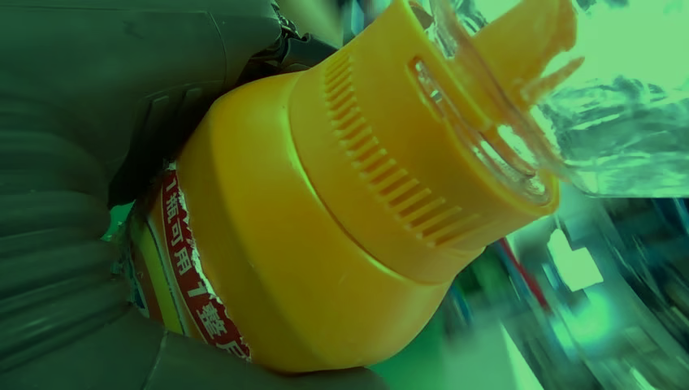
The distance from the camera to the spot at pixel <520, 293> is 9.4 feet.
